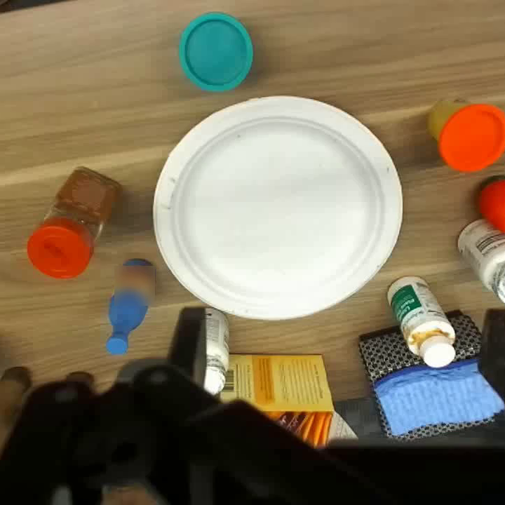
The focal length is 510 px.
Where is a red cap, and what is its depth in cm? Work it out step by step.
Location: (60, 243)
Edge pixels: (31, 235), (89, 259)
Apparent size = √((89 − 31)² + (259 − 235)²) = 63 px
Real size ≈ 4.2 cm
Distance = focal length × real size / apparent size = 510 × 4.2 / 63 = 34.0 cm
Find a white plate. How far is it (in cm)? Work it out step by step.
Location: (278, 202)
Edge pixels: (155, 226), (400, 189)
Apparent size = √((400 − 155)² + (226 − 189)²) = 248 px
Real size ≈ 21.6 cm
Distance = focal length × real size / apparent size = 510 × 21.6 / 248 = 44.4 cm
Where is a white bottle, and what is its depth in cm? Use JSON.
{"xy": [503, 261], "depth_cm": 42.8}
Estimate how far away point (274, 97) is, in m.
0.406
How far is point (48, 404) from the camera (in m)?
0.103
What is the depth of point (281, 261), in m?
0.498
